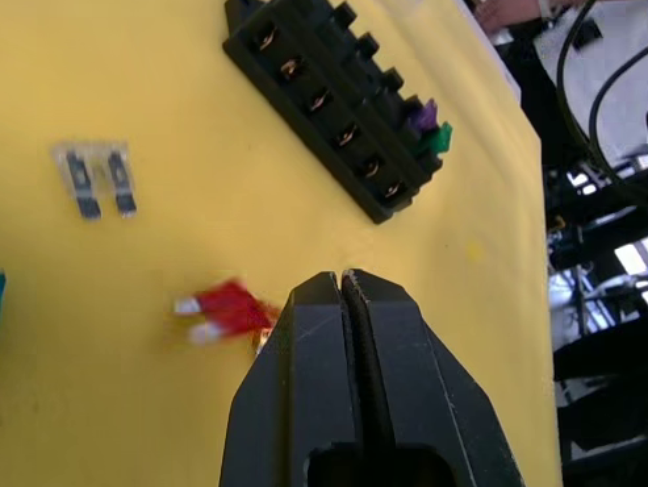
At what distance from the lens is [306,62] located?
0.638 feet

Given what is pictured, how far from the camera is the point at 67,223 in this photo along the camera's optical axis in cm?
11.8

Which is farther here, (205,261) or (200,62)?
(200,62)

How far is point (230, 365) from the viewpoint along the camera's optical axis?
0.432 ft

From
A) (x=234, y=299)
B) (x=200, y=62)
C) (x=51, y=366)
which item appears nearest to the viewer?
(x=51, y=366)

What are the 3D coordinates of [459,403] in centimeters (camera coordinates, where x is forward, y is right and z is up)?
(6.5, 1.7, -2.0)

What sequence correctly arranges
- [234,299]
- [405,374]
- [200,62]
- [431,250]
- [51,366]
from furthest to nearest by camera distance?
[431,250] > [200,62] > [234,299] > [51,366] > [405,374]

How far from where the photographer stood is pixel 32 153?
0.390 ft

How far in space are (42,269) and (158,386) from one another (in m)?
0.037

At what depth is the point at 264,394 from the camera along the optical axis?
6.4 centimetres

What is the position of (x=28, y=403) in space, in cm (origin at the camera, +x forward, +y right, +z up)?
(9.6, -5.7, -3.1)

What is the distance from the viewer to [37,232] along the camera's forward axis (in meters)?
0.112

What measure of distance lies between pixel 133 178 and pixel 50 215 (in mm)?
27

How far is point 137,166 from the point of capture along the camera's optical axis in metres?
0.141

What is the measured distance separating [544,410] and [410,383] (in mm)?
233

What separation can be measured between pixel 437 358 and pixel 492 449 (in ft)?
0.044

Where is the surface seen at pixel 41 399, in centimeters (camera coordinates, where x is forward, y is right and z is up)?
(9.8, -5.6, -3.1)

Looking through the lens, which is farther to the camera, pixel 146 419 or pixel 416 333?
pixel 146 419

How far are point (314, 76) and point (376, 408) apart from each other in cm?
15.8

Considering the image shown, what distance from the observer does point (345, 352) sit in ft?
0.225

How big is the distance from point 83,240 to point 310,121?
0.110 meters

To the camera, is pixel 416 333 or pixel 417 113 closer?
pixel 416 333

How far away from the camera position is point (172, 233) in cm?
13.9
